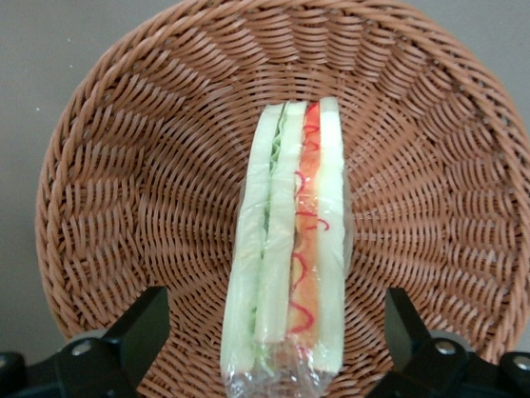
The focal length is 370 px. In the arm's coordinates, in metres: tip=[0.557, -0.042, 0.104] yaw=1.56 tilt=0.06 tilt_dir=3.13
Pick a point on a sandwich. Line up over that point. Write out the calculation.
Sandwich: pixel (290, 245)
Going straight down, the gripper lands at: (279, 292)
Error right in the picture ≈ 0.006 m
Error up in the picture ≈ 0.021 m
Picture right, in the arm's axes = (cos(yaw), sin(yaw)) = (cos(1.56), sin(1.56)) = (0.011, 1.000)
Picture up, in the arm's axes = (-sin(yaw), cos(yaw)) = (-1.000, 0.011)
Move = error right · picture right + error up · picture up = 0.006 · (0.011, 1.000) + 0.021 · (-1.000, 0.011) = (-0.021, 0.006) m
Target = tip + move = (0.557, -0.042) + (-0.021, 0.006) = (0.536, -0.036) m
Length of the move = √((-0.021)² + 0.006²) = 0.022 m
Lined up before moving (within 0.02 m)? 0.022 ≥ 0.02, so no
